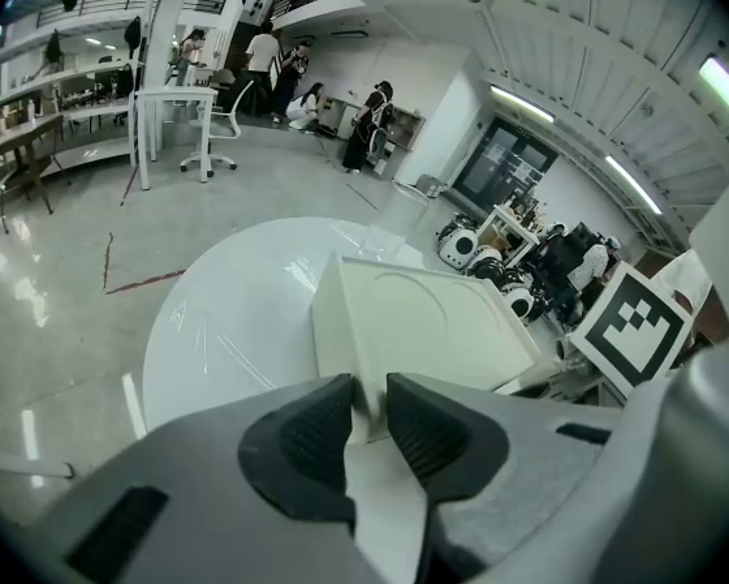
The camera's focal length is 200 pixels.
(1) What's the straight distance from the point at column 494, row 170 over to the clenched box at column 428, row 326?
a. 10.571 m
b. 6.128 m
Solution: b.
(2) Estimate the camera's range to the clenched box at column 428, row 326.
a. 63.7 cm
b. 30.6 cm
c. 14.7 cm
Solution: c.
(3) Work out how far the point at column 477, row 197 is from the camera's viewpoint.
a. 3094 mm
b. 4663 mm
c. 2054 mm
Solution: b.
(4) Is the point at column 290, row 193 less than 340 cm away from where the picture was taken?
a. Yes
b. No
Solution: a.
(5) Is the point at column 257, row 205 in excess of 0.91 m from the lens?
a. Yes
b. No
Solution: a.
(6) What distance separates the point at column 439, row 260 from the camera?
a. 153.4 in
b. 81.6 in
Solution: b.
